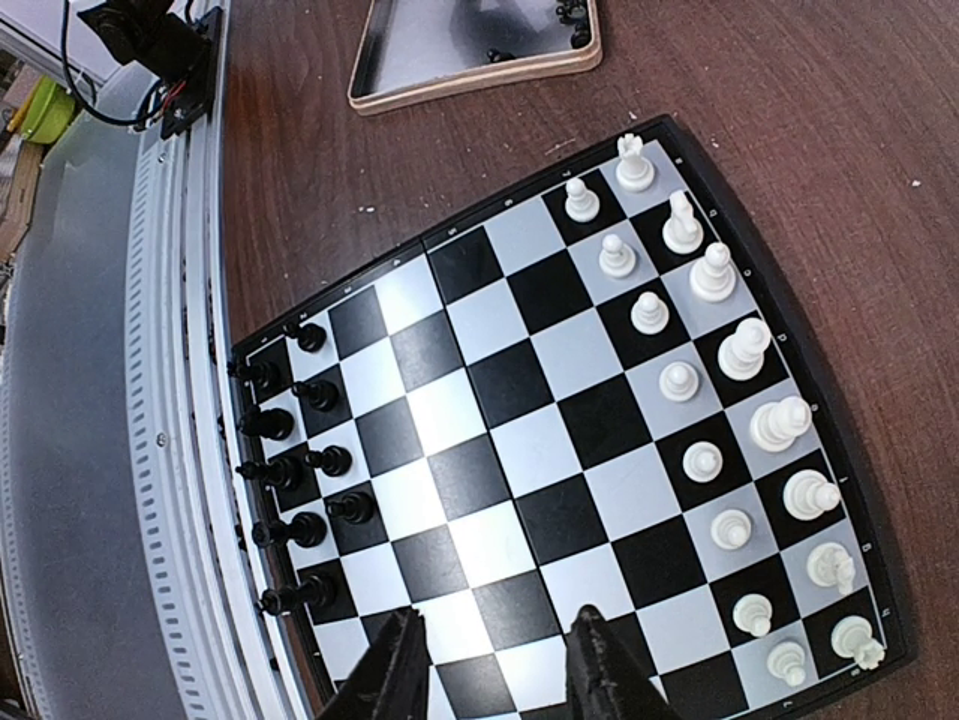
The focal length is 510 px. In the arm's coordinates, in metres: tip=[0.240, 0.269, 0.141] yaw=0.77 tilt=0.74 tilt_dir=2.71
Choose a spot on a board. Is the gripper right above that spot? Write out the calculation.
Board: at (507, 426)
Spot straight below the gripper: (580, 557)
Error right in the image ≈ -0.031 m
Error up in the image ≈ 0.057 m
Image right, in the arm's axes = (cos(yaw), sin(yaw)) = (cos(0.77), sin(0.77)) = (0.718, 0.696)
Image up, in the arm's axes = (-sin(yaw), cos(yaw)) = (-0.696, 0.718)
Move = error right × image right + error up × image up = -0.031 × (0.718, 0.696) + 0.057 × (-0.696, 0.718) = (-0.062, 0.019) m
Goal = tip + move = (0.240, 0.269) + (-0.062, 0.019) = (0.178, 0.288) m
Length of the move = √((-0.062)² + 0.019²) = 0.065 m
Lined up (within 0.02 m)? 0.065 ≥ 0.02, so no
